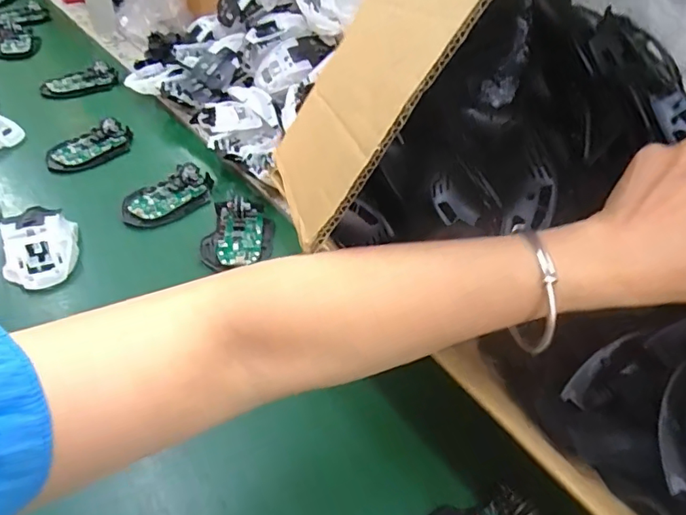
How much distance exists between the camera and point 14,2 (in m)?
0.977

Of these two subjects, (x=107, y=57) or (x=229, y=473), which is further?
(x=107, y=57)

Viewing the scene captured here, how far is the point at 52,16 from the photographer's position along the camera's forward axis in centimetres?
98.1

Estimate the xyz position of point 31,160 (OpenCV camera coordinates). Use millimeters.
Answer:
(-397, -124, 662)

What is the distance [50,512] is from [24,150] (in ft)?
1.633

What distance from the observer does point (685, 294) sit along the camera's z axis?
0.254m

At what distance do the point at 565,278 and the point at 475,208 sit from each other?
0.146 m

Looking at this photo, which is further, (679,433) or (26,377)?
(679,433)

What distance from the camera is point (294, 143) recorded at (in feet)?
1.314

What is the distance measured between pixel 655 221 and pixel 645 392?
0.111 m

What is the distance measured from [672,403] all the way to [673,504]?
0.052 metres

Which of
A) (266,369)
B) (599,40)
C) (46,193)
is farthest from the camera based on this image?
(46,193)

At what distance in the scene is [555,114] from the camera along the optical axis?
1.249ft

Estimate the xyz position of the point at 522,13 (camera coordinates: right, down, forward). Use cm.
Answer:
(13.7, -18.6, 39.6)

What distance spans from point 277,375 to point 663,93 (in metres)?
0.302

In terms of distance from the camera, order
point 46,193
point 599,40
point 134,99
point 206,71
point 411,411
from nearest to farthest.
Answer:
1. point 599,40
2. point 411,411
3. point 46,193
4. point 206,71
5. point 134,99

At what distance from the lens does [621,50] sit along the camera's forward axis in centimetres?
36.1

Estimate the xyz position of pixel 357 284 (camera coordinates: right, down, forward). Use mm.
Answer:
(7, 14, 260)

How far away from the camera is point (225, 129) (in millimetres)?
689

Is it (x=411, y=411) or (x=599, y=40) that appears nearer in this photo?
(x=599, y=40)

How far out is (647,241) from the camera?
25.4cm

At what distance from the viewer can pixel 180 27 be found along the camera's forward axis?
915 mm

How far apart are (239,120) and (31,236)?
294 millimetres
